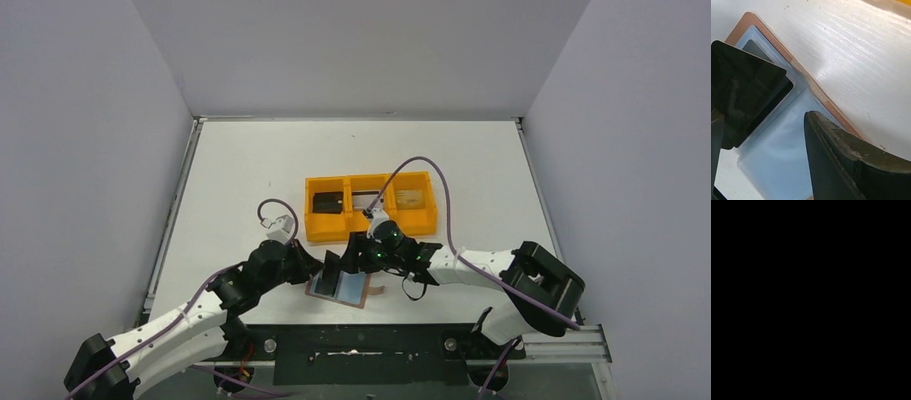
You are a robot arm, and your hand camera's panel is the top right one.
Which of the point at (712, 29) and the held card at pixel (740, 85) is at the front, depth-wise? the held card at pixel (740, 85)
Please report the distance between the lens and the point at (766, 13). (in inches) 8.1 inches
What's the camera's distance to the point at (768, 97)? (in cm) 17.5 centimetres
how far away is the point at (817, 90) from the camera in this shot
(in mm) 198 millimetres
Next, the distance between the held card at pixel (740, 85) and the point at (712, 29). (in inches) 4.0 inches
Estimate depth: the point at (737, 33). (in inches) 8.5 inches
